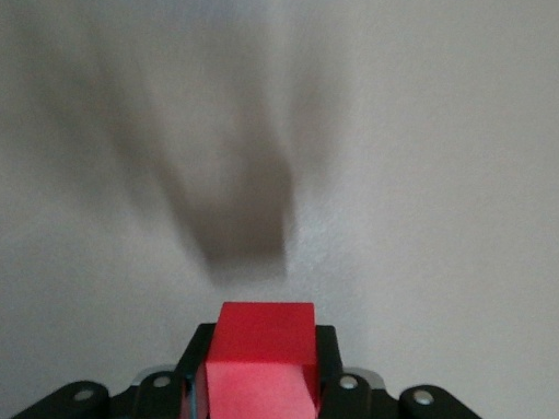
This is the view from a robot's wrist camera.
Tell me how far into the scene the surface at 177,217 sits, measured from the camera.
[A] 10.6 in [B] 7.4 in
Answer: [B]
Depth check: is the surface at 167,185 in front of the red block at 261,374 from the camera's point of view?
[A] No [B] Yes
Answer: [A]
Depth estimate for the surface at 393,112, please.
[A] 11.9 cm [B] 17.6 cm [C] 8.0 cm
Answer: [B]
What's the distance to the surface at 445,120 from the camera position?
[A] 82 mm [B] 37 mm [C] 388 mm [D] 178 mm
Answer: [D]
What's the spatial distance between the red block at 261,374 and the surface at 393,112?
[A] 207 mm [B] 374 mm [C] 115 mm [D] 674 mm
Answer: [C]
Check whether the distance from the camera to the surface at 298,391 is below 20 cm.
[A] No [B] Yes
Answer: [B]
